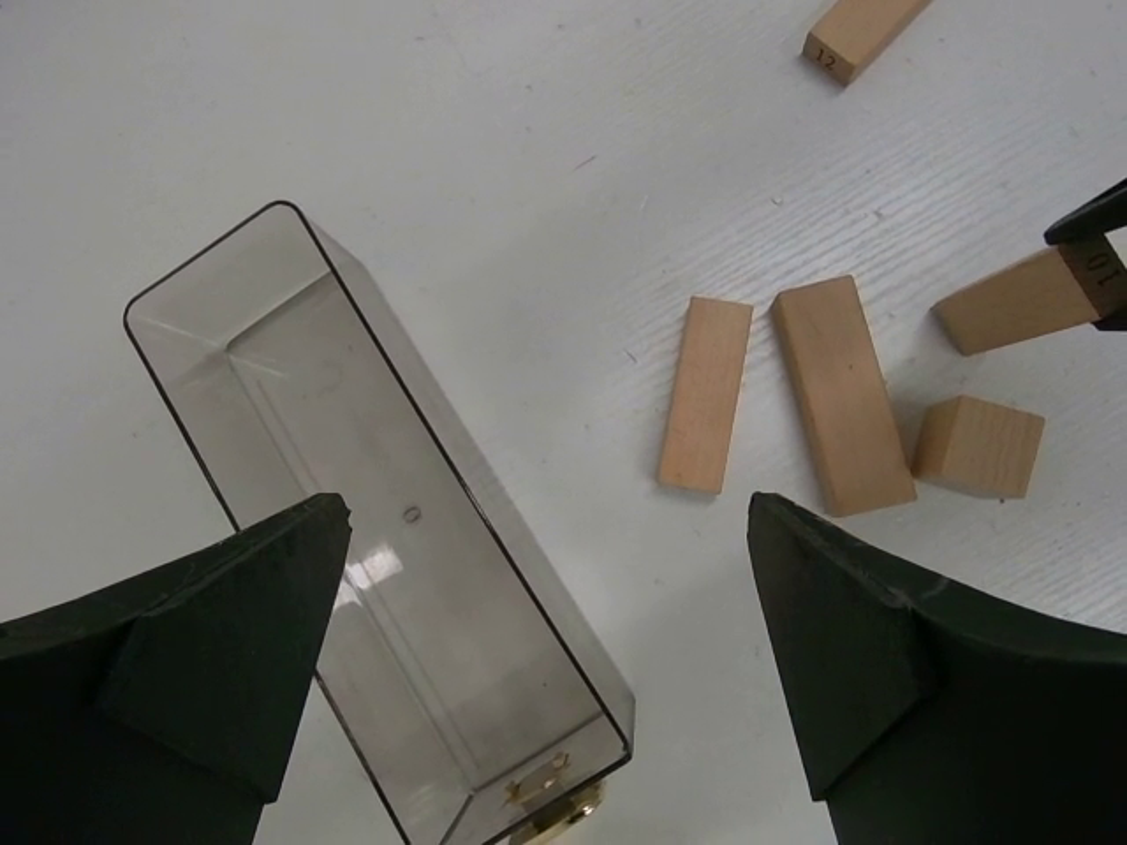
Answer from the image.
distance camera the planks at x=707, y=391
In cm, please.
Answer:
27cm
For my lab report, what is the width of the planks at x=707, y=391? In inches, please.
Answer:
1in
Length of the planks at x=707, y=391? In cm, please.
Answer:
7cm
